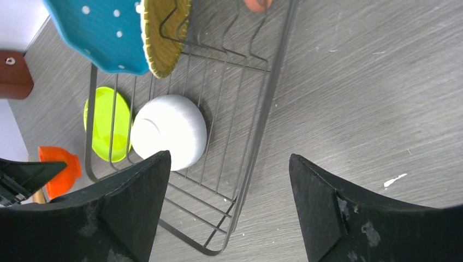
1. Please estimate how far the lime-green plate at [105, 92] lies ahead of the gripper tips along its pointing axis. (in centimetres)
27.4 cm along the approach axis.
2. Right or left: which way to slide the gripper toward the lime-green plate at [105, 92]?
For the lime-green plate at [105, 92], it's left.
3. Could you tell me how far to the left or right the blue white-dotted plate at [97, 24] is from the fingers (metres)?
Maybe 0.151 m left.
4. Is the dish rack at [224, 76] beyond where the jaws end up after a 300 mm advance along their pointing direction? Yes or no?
No.
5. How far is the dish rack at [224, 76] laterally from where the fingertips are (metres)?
Maybe 0.011 m left.
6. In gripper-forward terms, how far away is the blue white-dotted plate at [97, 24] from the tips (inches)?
Estimated 7.1 in.
